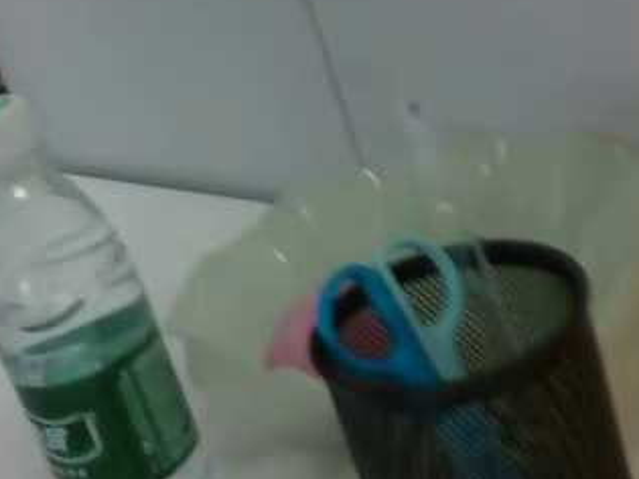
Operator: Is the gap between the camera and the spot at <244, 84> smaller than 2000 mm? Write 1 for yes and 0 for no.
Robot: 1
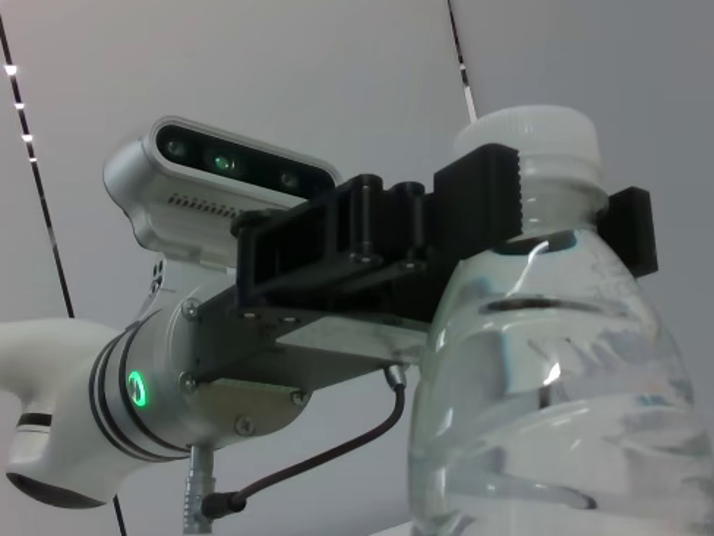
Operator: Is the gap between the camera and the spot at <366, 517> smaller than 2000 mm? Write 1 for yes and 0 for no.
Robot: 1
